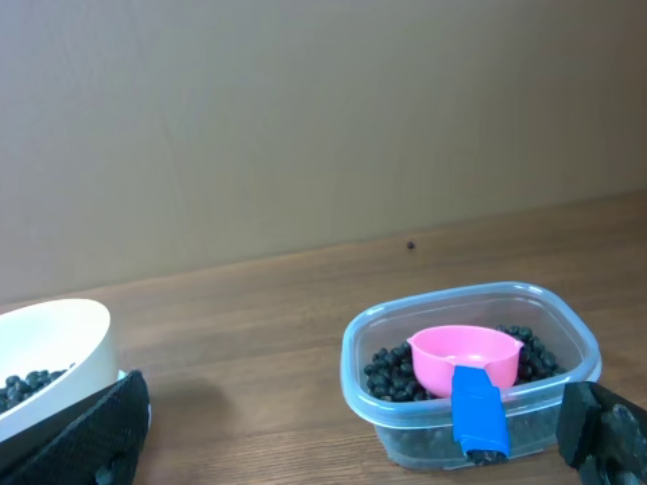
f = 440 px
The arm brings its fingertips to the blue handle located at column 480, row 410 by translating the gripper 2.2 inches right, 3.5 inches down and 3.3 inches forward.
The gap from the gripper tips to the bowl located at column 15, row 371 is around 16.5 inches.
